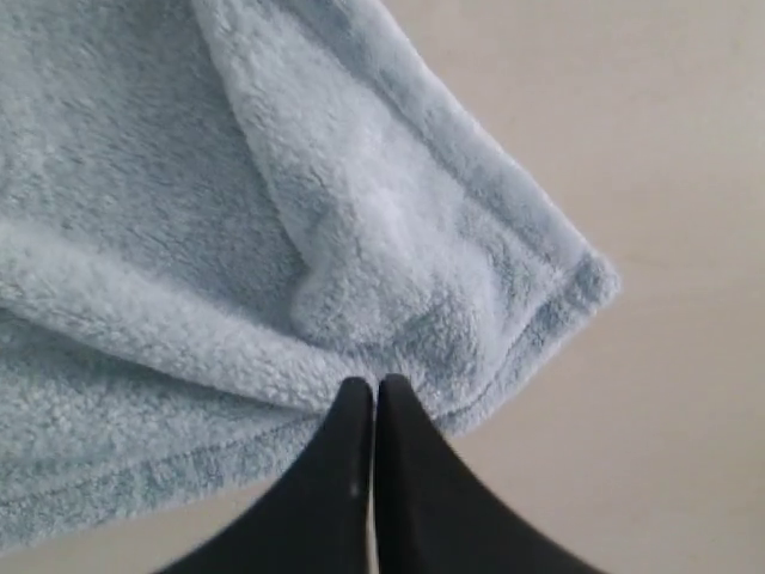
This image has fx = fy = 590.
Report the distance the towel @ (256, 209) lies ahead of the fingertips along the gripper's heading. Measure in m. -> That'd be 0.097m.
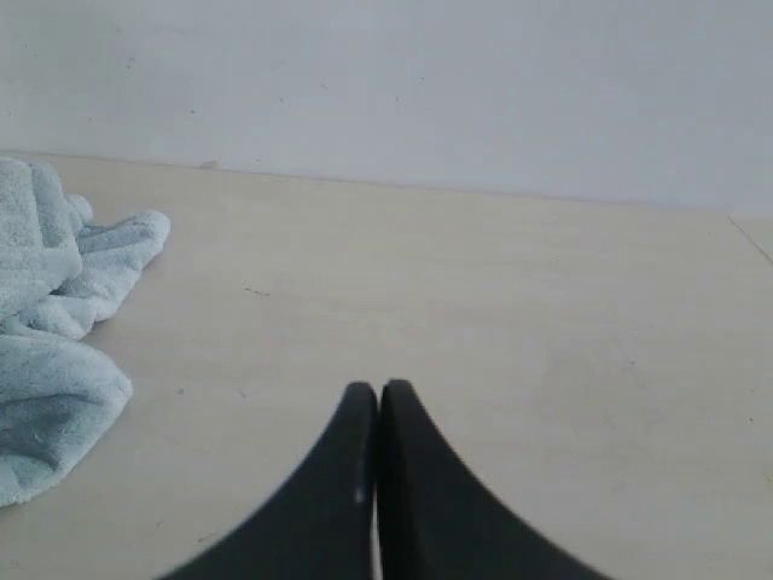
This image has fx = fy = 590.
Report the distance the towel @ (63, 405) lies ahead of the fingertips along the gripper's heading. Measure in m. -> That'd be 0.187m.
